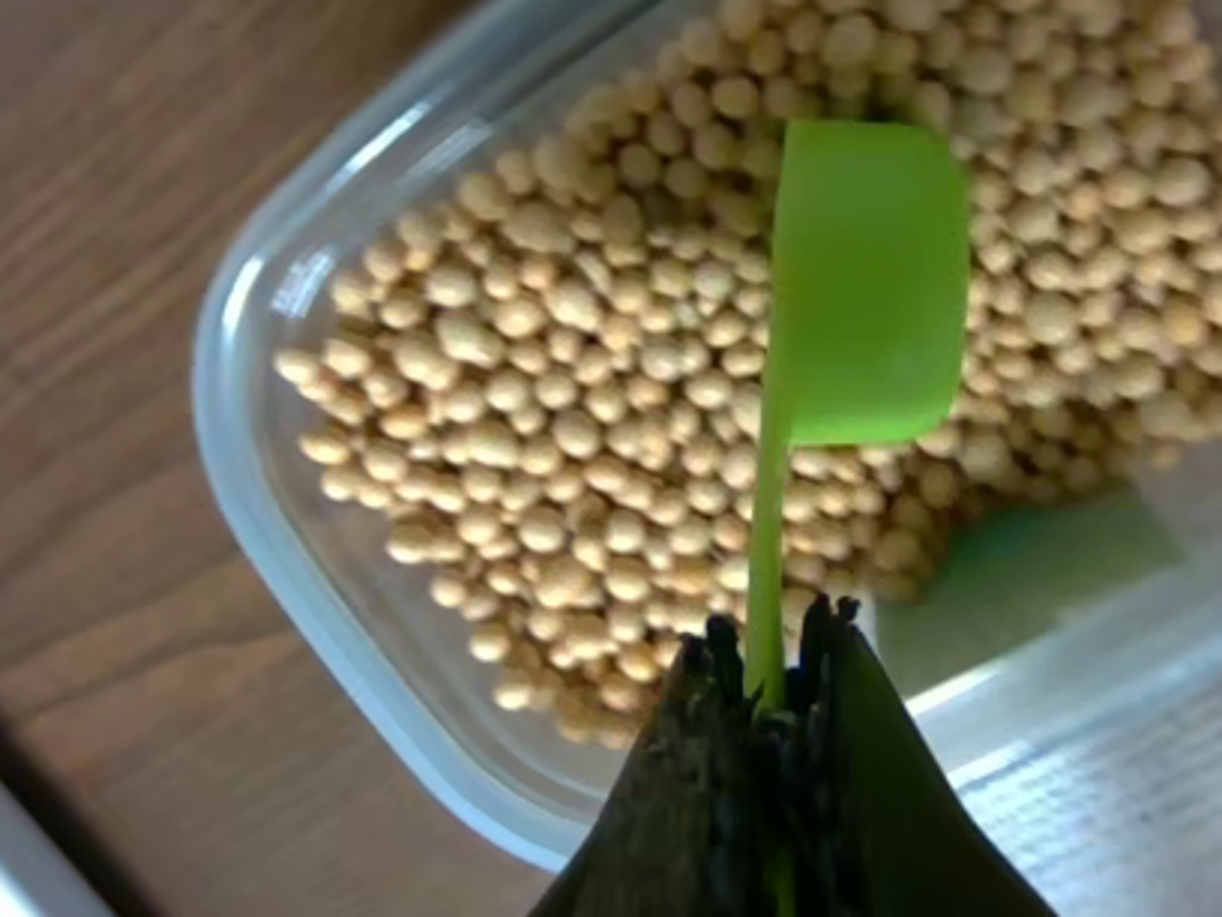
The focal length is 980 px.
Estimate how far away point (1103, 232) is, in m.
0.14
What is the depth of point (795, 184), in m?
0.12
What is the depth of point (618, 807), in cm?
6.9
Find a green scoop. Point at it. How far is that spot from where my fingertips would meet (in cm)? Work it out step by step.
Where the fingertips would meet: pixel (746, 729), depth ≈ 9.5 cm
Green scoop: pixel (864, 289), depth ≈ 11.6 cm
Forward = object depth - fingertip depth = 11.6 - 9.5 = 2.1 cm
Right of the fingertips ≈ 1.4 cm
Down from the fingertips ≈ -4.5 cm
Total distance = sqrt(forward^2 + right^2 + down^2) = sqrt(2.1^2 + 1.4^2 + (-4.5)^2) = 5.2 cm
